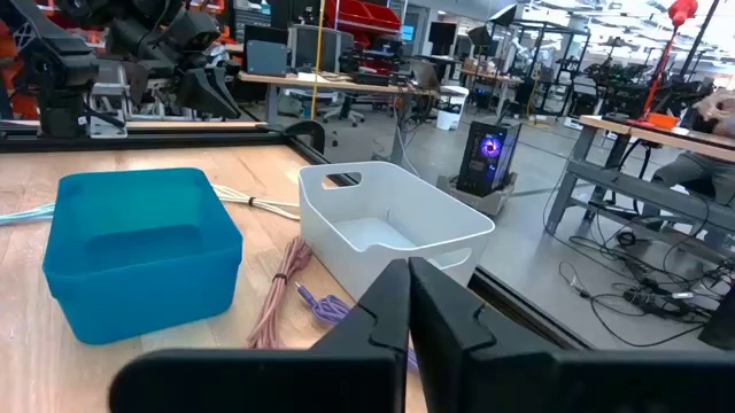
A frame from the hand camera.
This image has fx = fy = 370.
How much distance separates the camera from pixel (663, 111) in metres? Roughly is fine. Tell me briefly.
About 2.3 m from the camera.
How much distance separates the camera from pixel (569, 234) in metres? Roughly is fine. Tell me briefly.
About 2.7 m from the camera.
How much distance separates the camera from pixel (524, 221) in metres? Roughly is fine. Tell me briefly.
About 2.8 m from the camera.
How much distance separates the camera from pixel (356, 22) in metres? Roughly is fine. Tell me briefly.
About 4.3 m from the camera.
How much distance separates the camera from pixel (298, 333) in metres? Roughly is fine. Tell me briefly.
About 0.3 m from the camera.
